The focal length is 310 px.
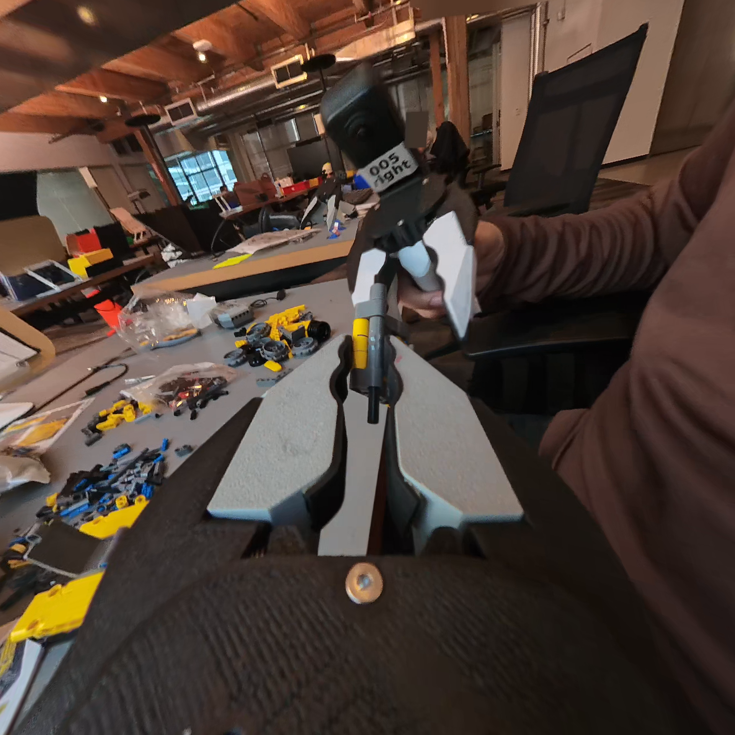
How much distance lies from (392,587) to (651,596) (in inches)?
6.63

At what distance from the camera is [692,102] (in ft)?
12.118

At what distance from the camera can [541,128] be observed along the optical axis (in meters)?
1.053

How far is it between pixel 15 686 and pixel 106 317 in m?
3.027

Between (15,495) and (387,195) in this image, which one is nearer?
(387,195)

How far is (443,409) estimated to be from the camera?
0.295ft

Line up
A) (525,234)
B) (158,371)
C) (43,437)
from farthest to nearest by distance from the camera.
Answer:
(158,371) → (43,437) → (525,234)

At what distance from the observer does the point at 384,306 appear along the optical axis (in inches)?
5.46

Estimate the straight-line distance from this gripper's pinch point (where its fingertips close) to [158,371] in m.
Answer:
0.508

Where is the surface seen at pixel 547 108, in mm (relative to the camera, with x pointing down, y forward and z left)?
(-858, 1022, -598)

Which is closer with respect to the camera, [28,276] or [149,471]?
[149,471]

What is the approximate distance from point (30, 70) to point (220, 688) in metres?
6.133

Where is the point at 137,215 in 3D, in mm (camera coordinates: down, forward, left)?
(-457, 929, 693)

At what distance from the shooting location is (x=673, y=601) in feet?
0.431

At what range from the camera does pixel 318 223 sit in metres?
0.948

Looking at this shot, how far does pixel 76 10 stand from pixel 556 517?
564.8cm

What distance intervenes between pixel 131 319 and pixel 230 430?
2.080 ft

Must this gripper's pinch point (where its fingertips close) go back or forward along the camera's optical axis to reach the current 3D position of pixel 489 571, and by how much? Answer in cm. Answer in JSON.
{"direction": "back", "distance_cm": 10.1}

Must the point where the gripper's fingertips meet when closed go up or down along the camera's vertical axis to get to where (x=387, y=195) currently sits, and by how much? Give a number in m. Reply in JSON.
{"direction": "up", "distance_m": 0.132}

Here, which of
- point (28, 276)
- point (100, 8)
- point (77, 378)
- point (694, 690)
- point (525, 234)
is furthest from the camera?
point (100, 8)

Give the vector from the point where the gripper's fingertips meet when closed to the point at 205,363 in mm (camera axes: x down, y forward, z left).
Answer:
(9, 332, 254)

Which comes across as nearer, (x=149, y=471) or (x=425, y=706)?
(x=425, y=706)

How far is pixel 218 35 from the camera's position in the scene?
15.153 ft

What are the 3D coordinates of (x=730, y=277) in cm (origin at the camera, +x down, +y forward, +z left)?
(-4.4, 15.2, -17.8)

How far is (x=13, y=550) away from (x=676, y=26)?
6441 millimetres

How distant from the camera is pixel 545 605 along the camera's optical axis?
47mm

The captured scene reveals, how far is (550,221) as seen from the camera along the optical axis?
0.335 meters
